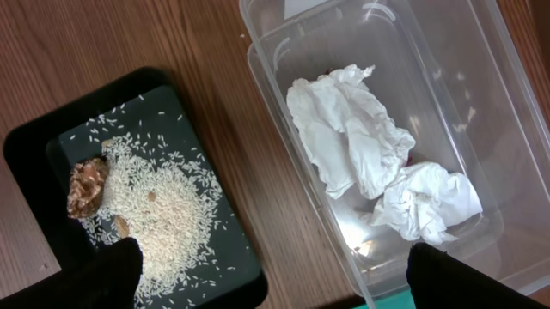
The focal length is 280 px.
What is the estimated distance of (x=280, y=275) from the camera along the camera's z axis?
12.96 inches

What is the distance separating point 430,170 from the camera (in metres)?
0.29

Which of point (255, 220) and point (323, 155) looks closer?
point (323, 155)

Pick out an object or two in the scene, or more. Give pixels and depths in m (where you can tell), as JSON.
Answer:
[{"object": "clear tub", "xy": [257, 69]}, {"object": "black tray", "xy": [35, 147], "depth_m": 0.305}]

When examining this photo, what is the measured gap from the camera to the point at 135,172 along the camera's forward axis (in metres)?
0.32

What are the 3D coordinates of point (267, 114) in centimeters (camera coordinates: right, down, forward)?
(-1.0, -4.7, 32.2)

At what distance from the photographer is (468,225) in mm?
322

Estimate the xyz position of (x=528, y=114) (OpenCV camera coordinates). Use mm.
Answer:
(217, -35, 238)

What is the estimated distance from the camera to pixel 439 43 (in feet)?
0.99

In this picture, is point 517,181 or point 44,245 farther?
point 44,245

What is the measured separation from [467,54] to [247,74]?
229mm

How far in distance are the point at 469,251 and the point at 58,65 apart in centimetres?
52.2

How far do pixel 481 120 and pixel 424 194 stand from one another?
10.0cm

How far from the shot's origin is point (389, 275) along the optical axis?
327mm

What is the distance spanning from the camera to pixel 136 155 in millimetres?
318

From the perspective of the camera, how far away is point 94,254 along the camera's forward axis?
12.71 inches

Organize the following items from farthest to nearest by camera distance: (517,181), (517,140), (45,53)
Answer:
(45,53) > (517,181) > (517,140)

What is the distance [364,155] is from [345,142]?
27 mm
